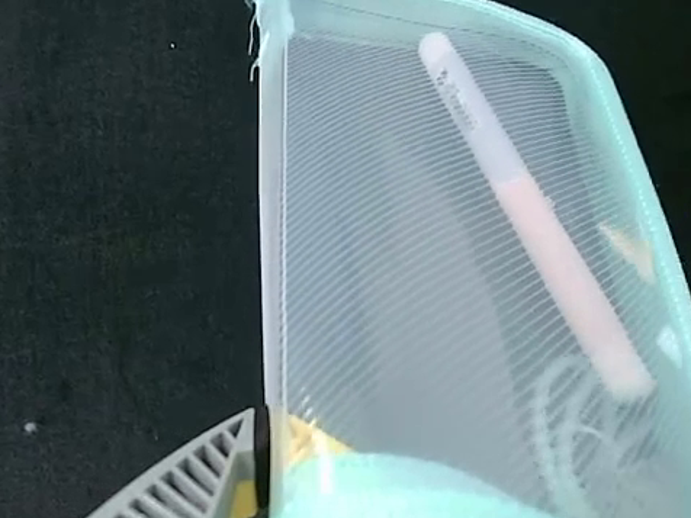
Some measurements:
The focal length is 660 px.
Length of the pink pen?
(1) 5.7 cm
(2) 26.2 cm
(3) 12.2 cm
3
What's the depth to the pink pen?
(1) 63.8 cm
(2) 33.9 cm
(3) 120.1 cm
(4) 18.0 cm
4
